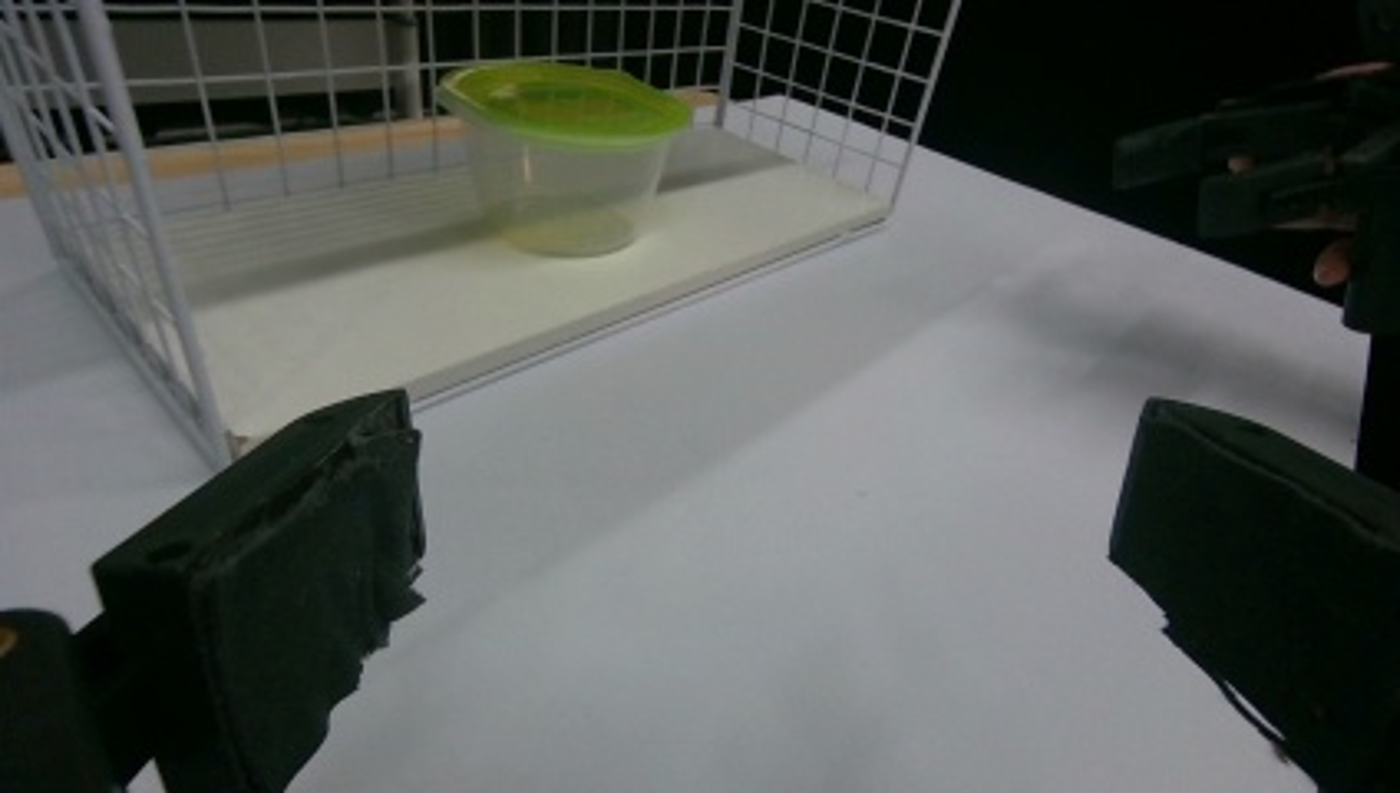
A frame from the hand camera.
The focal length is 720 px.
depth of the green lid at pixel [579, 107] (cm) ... 33.5
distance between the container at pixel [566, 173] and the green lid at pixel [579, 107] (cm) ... 5.9
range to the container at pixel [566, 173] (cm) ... 29.6
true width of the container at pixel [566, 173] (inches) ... 3.4
